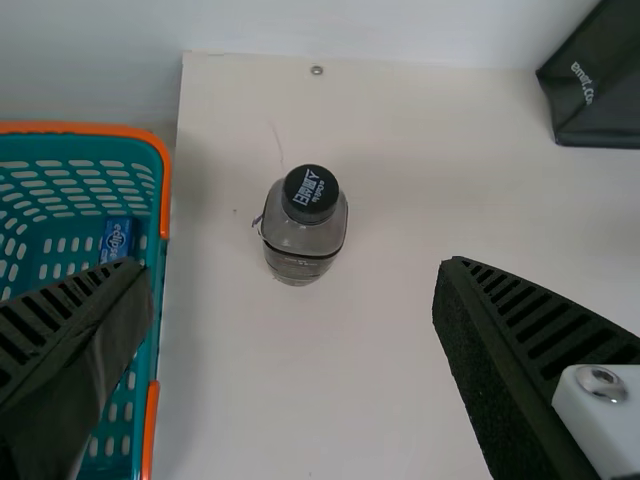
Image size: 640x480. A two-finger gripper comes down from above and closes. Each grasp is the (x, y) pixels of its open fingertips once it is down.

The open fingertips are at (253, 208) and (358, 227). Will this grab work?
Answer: Yes

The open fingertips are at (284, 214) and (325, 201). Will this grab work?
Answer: No

